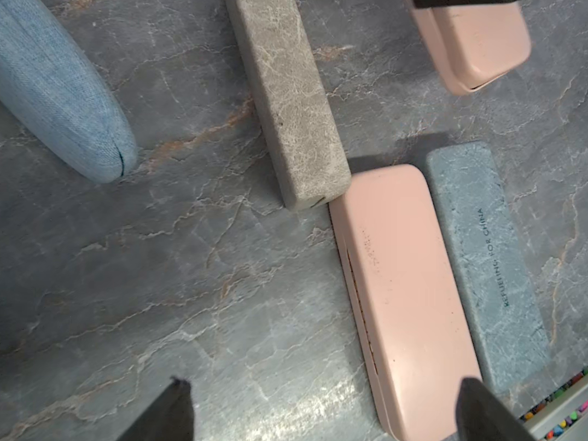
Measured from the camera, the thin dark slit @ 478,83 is 219 mm away.
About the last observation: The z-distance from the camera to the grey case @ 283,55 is 191 mm.
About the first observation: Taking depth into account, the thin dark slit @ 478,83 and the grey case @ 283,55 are 125 mm apart.
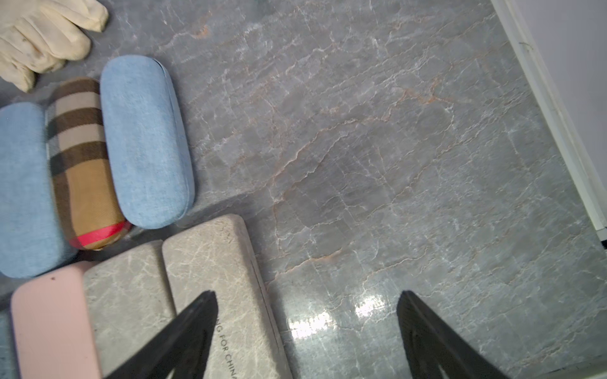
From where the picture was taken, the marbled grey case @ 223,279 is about 176 mm away.
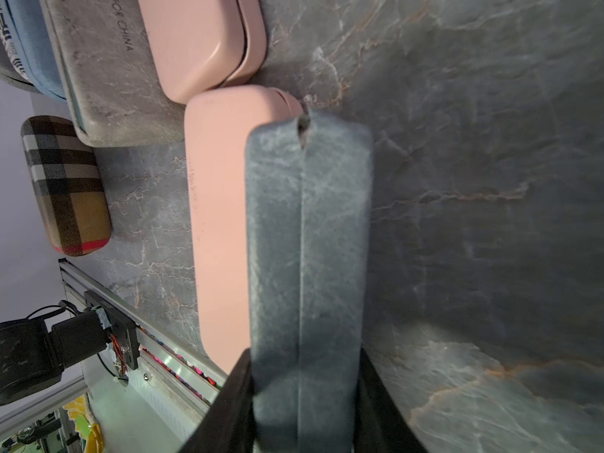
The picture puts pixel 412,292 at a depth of 116 mm.
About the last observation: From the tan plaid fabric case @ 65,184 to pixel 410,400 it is 386 mm.
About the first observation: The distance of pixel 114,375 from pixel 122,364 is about 6 mm.
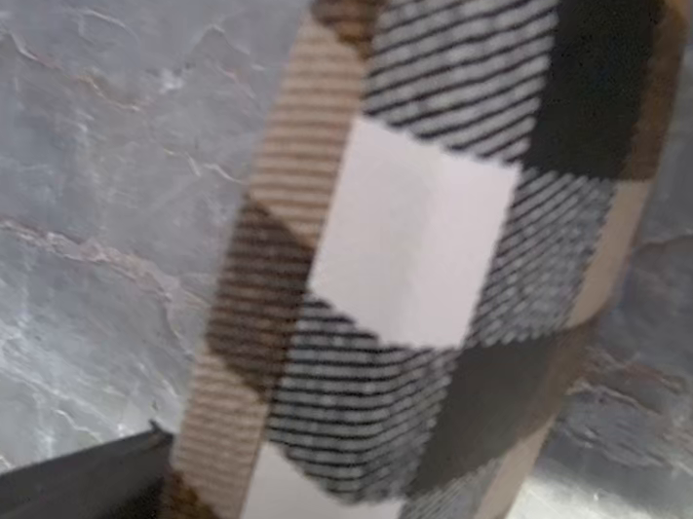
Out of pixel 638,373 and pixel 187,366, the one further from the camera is pixel 187,366.
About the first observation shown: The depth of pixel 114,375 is 206 mm.
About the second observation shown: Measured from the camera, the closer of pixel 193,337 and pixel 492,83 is pixel 193,337.
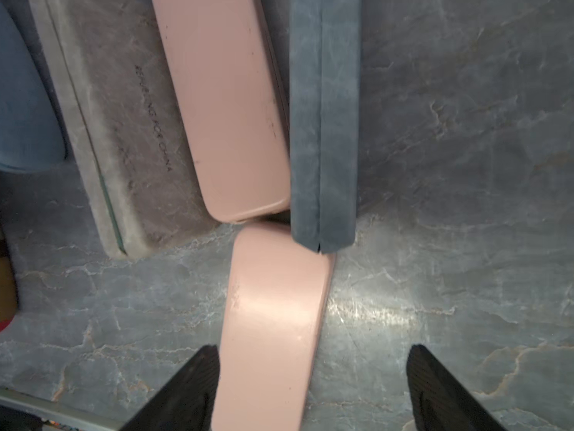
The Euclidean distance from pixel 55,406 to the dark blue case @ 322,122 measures 386 mm.
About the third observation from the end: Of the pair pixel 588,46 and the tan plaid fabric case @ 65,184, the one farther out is the tan plaid fabric case @ 65,184.
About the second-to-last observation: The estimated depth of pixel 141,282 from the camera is 150 mm.
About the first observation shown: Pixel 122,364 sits 208 mm from the camera.
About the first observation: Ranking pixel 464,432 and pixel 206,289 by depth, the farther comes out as pixel 206,289.
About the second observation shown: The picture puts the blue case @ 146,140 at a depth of 202 mm.
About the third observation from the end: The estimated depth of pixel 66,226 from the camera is 289 mm.
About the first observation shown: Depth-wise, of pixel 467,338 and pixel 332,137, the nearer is pixel 332,137.
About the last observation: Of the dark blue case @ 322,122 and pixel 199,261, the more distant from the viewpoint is pixel 199,261.
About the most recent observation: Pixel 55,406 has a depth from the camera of 295 mm.
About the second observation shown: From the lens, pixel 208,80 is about 237 mm away.
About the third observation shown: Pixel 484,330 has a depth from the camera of 103 mm.
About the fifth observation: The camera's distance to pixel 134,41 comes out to 176 mm.
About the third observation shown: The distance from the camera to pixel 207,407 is 260 mm.
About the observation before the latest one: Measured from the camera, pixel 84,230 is 155 mm away.
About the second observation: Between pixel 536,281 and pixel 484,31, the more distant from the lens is pixel 484,31.
